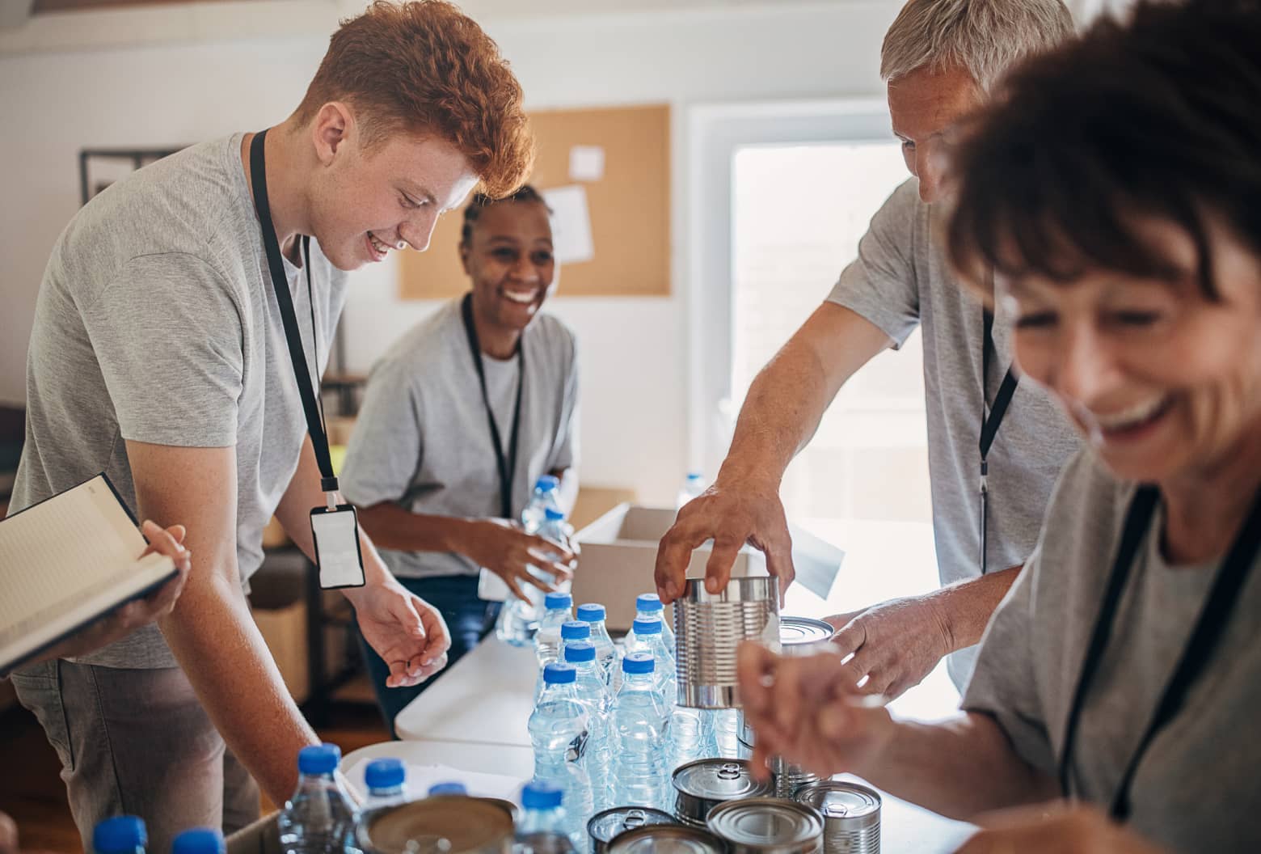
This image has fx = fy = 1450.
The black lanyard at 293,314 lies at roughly 1.482 m from the camera.
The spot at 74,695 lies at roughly 1.512 m from the camera.
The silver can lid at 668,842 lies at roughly 1.109 m from the camera.
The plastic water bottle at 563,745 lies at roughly 1.334 m from the camera.
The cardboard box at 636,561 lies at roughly 1.810 m from the camera.
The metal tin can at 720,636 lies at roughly 1.205 m from the camera.
